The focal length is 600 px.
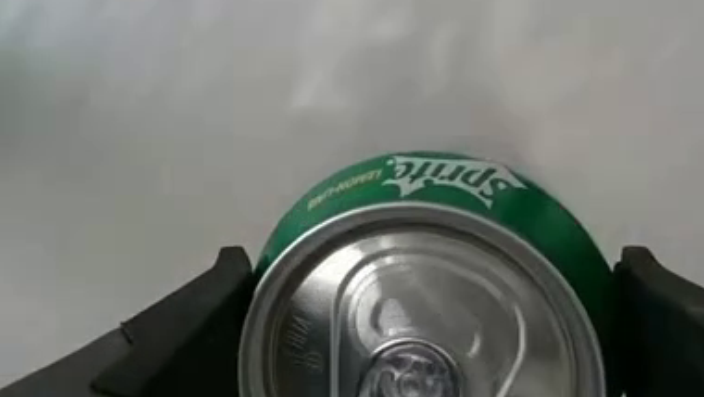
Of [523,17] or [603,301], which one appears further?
[523,17]

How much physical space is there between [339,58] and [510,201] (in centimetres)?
13.6

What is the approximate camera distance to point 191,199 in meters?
0.22

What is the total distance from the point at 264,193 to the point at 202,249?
31 mm

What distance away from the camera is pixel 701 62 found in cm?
20.0

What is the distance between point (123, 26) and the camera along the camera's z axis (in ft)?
0.68

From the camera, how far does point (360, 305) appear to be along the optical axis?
83 mm

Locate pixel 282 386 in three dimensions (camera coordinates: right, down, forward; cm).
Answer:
(-1.0, 2.8, 9.0)

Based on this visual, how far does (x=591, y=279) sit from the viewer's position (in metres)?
0.09

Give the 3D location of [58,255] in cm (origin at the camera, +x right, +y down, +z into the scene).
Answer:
(-10.7, 2.1, 22.6)

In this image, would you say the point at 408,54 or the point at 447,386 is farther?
the point at 408,54

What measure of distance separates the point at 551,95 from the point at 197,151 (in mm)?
126

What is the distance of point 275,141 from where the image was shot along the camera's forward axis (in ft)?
0.70

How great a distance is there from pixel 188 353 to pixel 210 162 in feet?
0.49

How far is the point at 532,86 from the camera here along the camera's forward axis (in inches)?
8.06

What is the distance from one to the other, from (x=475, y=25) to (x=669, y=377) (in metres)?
0.14

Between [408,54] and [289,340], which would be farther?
[408,54]

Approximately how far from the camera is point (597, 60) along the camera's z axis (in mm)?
202

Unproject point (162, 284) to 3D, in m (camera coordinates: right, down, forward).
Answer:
(-0.070, 0.032, 0.227)

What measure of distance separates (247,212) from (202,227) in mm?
17

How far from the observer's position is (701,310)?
0.08 metres
